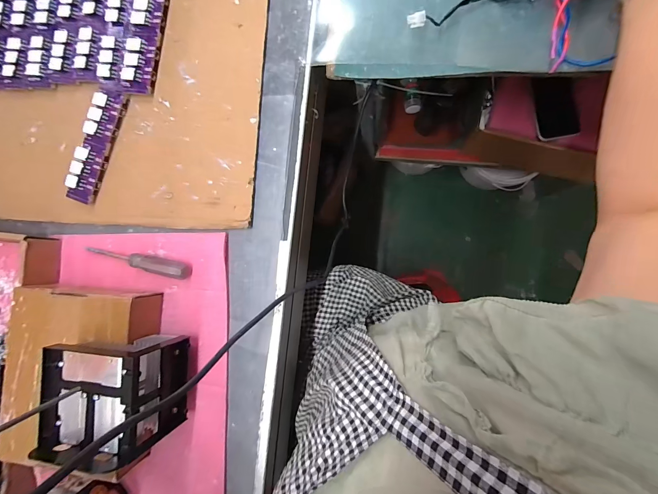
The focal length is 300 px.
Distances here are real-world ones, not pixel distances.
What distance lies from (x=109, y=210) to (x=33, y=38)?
281 millimetres

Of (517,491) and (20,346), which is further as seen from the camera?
(20,346)

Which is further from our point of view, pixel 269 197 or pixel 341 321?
pixel 341 321

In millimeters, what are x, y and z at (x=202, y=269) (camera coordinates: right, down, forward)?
(-166, 30, 398)

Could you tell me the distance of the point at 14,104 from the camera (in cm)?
45.1

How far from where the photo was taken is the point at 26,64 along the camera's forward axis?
1.442ft

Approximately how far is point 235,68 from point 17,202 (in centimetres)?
38.6

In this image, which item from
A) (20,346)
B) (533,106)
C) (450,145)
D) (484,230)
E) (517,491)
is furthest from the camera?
(484,230)

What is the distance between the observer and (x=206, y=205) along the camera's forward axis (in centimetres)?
39.8

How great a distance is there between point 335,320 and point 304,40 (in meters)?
0.408

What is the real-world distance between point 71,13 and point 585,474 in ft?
2.318

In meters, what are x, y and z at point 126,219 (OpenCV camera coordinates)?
(-0.280, -0.039, 0.421)

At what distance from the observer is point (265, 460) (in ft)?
1.250

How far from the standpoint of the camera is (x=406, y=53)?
0.374 m

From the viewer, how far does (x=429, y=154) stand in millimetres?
824

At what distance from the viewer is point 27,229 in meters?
0.457

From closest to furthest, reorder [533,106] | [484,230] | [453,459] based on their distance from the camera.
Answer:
1. [453,459]
2. [533,106]
3. [484,230]

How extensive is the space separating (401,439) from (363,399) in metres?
0.049

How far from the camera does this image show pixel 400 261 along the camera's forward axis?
112.4 cm

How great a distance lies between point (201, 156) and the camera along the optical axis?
0.403m

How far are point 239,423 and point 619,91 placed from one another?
20.71 inches

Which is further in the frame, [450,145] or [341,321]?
[450,145]

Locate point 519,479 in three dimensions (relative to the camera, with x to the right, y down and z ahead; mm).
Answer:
(92, 112, 146)
